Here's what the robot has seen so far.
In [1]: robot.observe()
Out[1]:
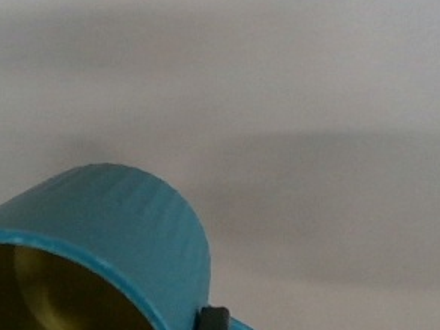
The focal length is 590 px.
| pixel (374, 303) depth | 31.2 centimeters |
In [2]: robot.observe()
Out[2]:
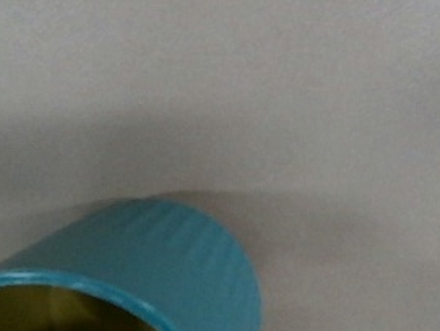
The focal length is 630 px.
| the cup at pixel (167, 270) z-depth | 15.6 centimeters |
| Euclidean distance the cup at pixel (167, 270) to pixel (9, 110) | 10.4 centimeters |
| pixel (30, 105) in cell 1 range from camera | 29.5 centimeters |
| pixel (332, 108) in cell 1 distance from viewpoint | 28.0 centimeters |
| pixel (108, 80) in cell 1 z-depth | 28.7 centimeters |
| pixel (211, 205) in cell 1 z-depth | 30.3 centimeters |
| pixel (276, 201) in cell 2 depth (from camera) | 22.7 centimeters |
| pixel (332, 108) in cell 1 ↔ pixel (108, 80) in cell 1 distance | 11.0 centimeters |
